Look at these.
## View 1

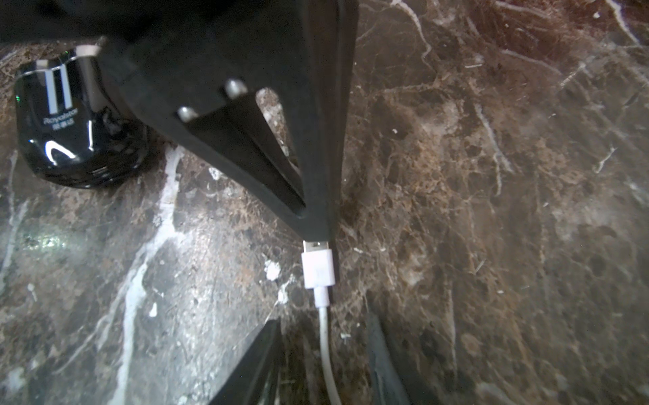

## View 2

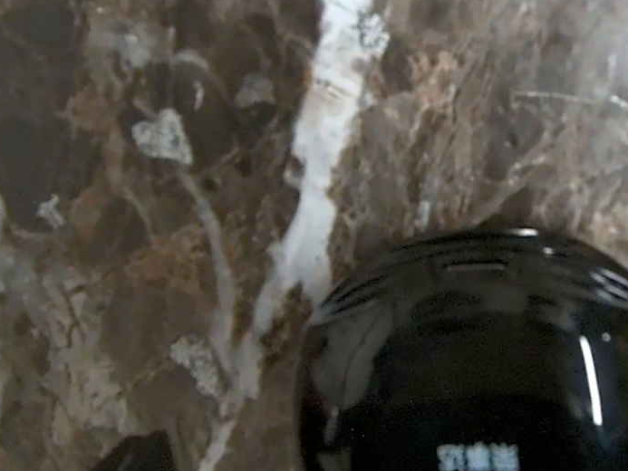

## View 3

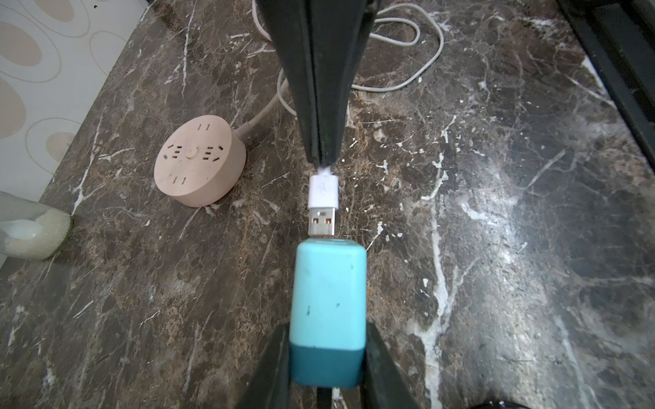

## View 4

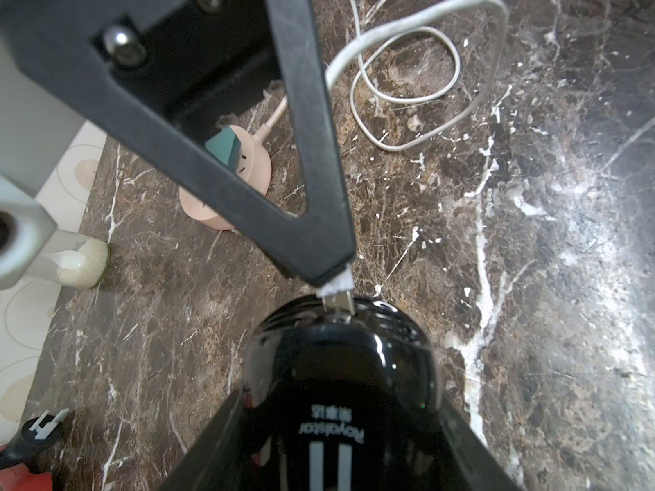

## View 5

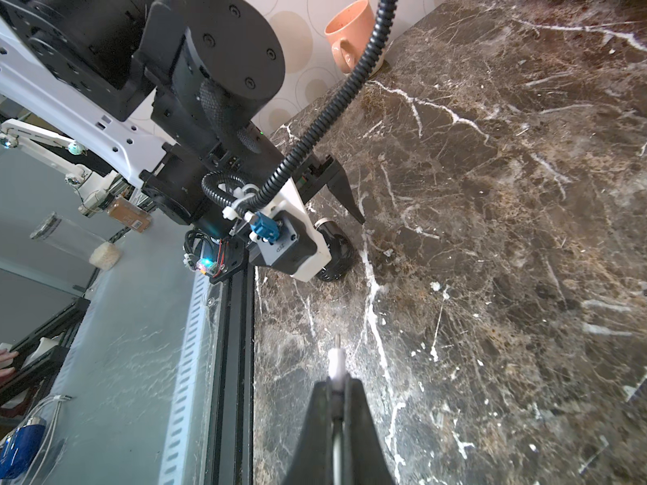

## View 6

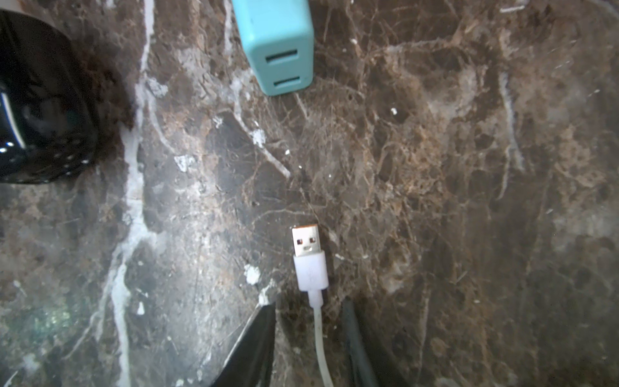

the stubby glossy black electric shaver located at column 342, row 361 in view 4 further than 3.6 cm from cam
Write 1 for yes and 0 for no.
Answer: 1
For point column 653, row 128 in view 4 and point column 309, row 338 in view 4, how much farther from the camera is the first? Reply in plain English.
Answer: With point column 309, row 338 in view 4 set to zero depth, point column 653, row 128 in view 4 sits at 9.5 cm.
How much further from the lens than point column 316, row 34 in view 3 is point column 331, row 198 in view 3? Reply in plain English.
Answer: Relative to point column 316, row 34 in view 3, point column 331, row 198 in view 3 is further back by 3.0 cm.
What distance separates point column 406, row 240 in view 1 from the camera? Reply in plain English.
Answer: Measured from the camera, point column 406, row 240 in view 1 is 11.8 cm away.
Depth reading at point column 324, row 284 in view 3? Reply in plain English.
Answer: Point column 324, row 284 in view 3 lies at roughly 7.9 cm from the camera.
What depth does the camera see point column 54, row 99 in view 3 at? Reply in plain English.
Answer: Relative to the camera, point column 54, row 99 in view 3 sits at a depth of 41.1 cm.
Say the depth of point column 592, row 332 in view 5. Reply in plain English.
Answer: Point column 592, row 332 in view 5 has a depth from the camera of 17.2 cm.
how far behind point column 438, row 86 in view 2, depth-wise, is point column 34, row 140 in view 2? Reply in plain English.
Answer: The difference in camera distance, point column 34, row 140 in view 2 minus point column 438, row 86 in view 2, is 2.4 cm.
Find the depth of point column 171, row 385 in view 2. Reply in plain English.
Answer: The camera is separated from point column 171, row 385 in view 2 by 12.5 cm.
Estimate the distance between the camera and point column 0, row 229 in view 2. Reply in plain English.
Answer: The depth of point column 0, row 229 in view 2 is 12.3 cm.
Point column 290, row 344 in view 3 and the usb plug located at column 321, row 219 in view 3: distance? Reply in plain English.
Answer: From point column 290, row 344 in view 3 to the usb plug located at column 321, row 219 in view 3 it is 4.8 cm.
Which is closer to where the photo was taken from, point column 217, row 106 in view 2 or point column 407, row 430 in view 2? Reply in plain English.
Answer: For point column 217, row 106 in view 2 versus point column 407, row 430 in view 2, closer to the camera is point column 407, row 430 in view 2.
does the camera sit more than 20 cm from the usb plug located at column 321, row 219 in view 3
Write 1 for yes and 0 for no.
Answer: 0
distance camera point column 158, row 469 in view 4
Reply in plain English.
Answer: The z-distance from the camera to point column 158, row 469 in view 4 is 25.5 cm.
